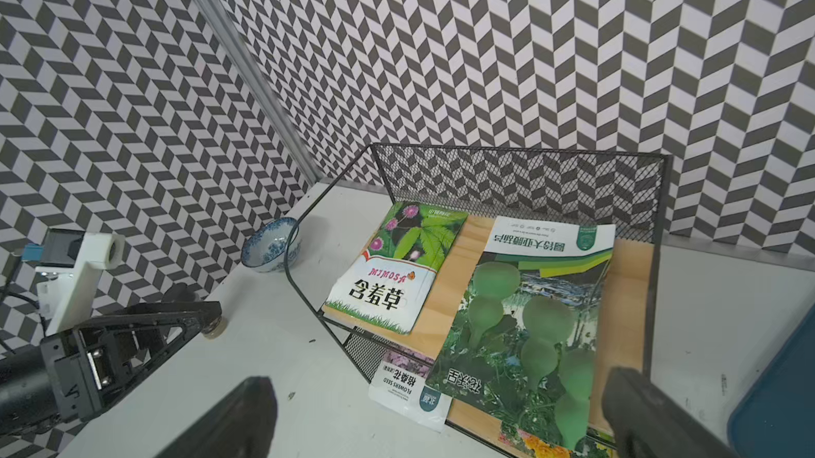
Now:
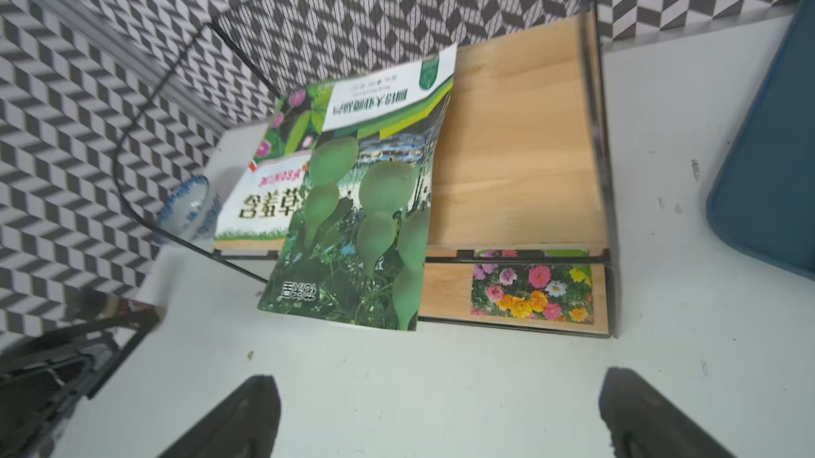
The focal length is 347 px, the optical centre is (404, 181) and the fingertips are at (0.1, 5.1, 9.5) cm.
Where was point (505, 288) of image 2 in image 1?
[536, 430]
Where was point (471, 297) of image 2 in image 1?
[501, 424]
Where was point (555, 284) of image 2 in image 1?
[581, 445]
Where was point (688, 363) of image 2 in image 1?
out of view
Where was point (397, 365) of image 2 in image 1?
[413, 455]
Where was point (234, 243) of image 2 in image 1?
[339, 313]
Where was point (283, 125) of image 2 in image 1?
[395, 230]
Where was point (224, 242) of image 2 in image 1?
[332, 309]
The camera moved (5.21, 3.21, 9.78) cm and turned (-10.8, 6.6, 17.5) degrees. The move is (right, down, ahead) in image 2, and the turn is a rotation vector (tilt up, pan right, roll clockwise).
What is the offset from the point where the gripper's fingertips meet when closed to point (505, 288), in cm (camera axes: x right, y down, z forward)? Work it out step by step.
In image 1: (536, 430)
Lens distortion: small, but non-square pixels can throw off triangulation
Estimated depth ~ 32.0 cm
Right of the camera ~ 9.3 cm
Down from the camera ~ 9.1 cm
Offset = (right, down, depth) - fingertips = (9.3, 9.1, 32.0) - (0.1, 5.1, 9.5) = (9.2, 4.0, 22.5) cm
Between the fingers? no
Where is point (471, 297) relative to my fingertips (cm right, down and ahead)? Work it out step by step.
In image 1: (501, 424)
Lens distortion: small, but non-square pixels can throw off triangulation
Estimated depth ~ 33.1 cm
Right of the camera ~ 6.4 cm
Down from the camera ~ 10.3 cm
Offset = (right, down, depth) - fingertips = (6.4, 10.3, 33.1) - (0.1, 5.1, 9.5) = (6.3, 5.2, 23.6) cm
Between the fingers? no
